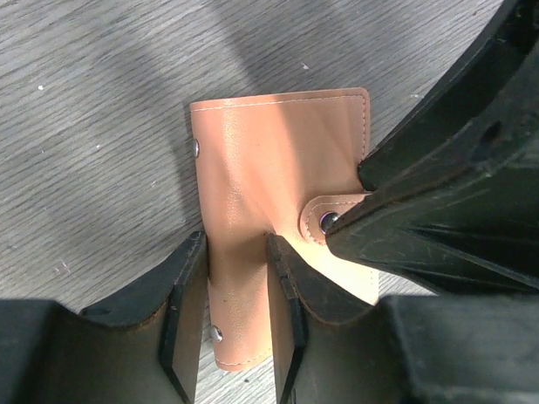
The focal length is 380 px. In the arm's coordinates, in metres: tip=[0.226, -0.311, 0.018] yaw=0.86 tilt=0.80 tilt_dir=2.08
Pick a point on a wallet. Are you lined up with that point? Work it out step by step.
Wallet: pixel (281, 142)
Going straight down, the gripper lands at: (233, 242)
Error right in the picture ≈ 0.016 m
Error up in the picture ≈ 0.039 m
Picture right, in the arm's axes = (cos(yaw), sin(yaw)) = (cos(0.86), sin(0.86)) = (0.652, 0.758)
Picture up, in the arm's axes = (-sin(yaw), cos(yaw)) = (-0.758, 0.652)
Move = error right × picture right + error up × picture up = 0.016 × (0.652, 0.758) + 0.039 × (-0.758, 0.652) = (-0.019, 0.038) m
Goal = tip + move = (0.226, -0.311) + (-0.019, 0.038) = (0.207, -0.273) m
Length of the move = √((-0.019)² + 0.038²) = 0.042 m
Lined up (within 0.02 m)? 0.042 ≥ 0.02, so no
